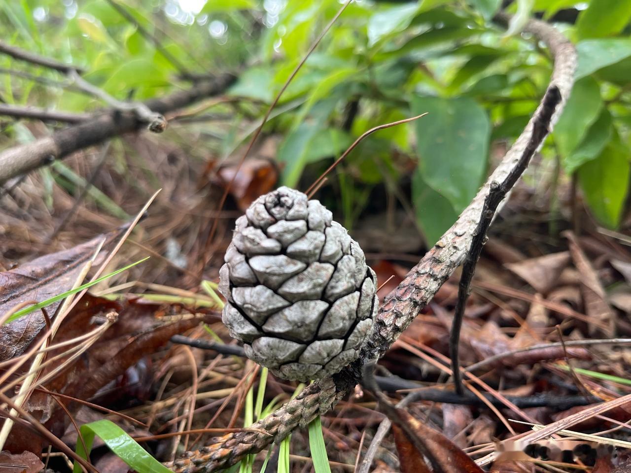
Need to know how much deeper the dry brown leaf near (592, 290) is than the green grass blade near (69, 292). Tell me briefly. Roughly 89 millimetres.
Need to know how much deeper the wet fallen leaf near (541, 270) is than the branching twig near (487, 219). Tell me briefly. Roughly 122 millimetres.
Need to know how much deeper pixel (457, 165) is than pixel (300, 344). Tell me briefly. Roughly 88 millimetres.
Give me the difference in range between pixel (600, 235) and pixel (280, 244), the first being farther. Tell me briefly. Looks like 159 millimetres.
